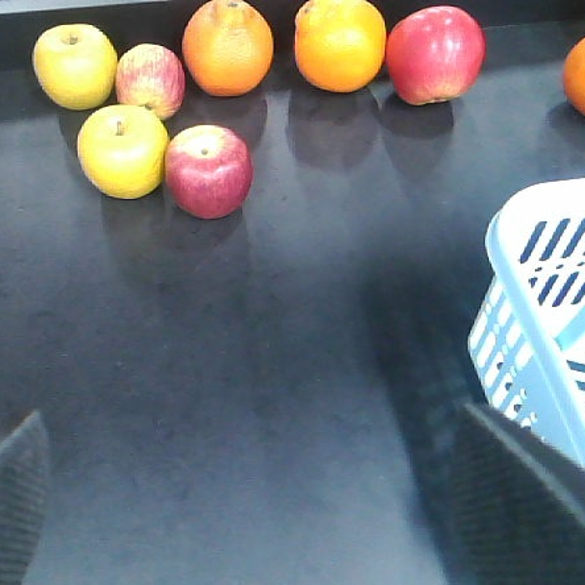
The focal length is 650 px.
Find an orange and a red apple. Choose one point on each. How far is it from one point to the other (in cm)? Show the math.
Orange: at (228, 38), depth ≈ 62.8 cm
Red apple: at (435, 49), depth ≈ 61.3 cm
Gap across the image ≈ 19.4 cm
Depth gap = 62.8 - 61.3 = 1.5 cm
Total distance = sqrt(gap across the image^2 + depth gap^2) = sqrt(19.4^2 + 1.5^2) = 19.5 cm
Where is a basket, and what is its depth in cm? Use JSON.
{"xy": [579, 336], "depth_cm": 33.5}
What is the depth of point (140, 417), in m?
0.483
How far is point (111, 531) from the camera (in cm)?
43.8
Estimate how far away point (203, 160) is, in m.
0.546
